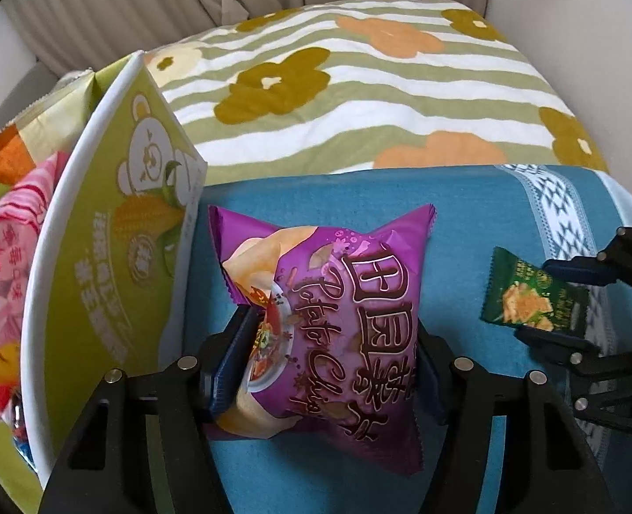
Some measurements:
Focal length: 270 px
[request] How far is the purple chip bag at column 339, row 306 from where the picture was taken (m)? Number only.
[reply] 0.079
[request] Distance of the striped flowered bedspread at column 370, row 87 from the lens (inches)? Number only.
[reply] 16.6
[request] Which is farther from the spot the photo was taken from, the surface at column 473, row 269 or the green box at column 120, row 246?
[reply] surface at column 473, row 269
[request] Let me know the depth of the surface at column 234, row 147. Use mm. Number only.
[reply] 456
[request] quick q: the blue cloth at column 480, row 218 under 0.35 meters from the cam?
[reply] Yes
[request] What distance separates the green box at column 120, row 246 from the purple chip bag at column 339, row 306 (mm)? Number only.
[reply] 107
